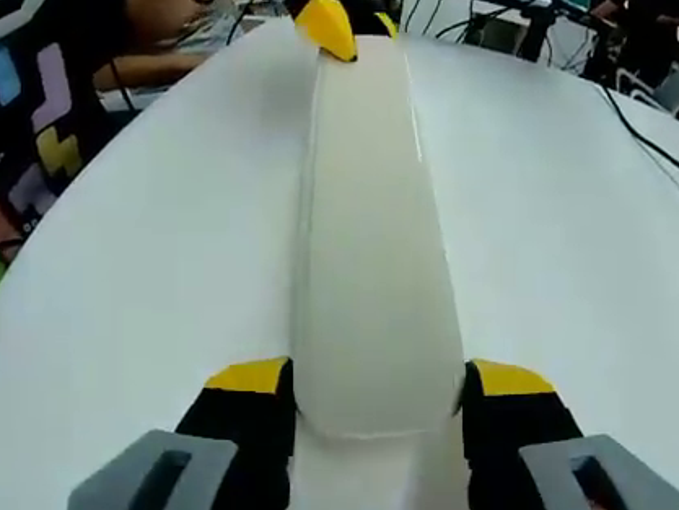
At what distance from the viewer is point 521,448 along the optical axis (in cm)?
6.0

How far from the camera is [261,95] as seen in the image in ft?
0.929

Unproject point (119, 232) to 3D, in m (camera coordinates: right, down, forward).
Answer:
(-0.131, -0.008, 0.173)

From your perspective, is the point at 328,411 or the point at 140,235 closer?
the point at 328,411

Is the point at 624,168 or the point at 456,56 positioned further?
the point at 456,56

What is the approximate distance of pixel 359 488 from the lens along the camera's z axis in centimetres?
10.5

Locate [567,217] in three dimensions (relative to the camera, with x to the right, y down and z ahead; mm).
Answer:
(158, -22, 200)

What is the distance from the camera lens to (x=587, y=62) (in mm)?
1358

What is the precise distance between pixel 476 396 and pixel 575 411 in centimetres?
8.2

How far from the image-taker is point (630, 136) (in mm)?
312

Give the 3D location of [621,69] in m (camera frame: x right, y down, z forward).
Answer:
(1.815, -1.156, 1.406)

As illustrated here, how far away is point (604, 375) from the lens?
0.127m

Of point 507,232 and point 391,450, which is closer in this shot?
point 391,450

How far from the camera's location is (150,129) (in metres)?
0.242

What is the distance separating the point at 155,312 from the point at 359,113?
0.450 feet

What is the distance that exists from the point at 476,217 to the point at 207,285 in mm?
156

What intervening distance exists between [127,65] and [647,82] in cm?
260.6

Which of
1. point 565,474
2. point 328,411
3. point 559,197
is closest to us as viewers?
point 565,474

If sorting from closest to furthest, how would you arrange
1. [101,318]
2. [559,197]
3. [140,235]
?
[101,318] < [140,235] < [559,197]

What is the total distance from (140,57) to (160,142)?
43.6 cm

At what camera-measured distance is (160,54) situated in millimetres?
507

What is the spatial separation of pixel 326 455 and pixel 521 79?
0.487 meters

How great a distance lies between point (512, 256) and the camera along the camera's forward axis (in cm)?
17.7
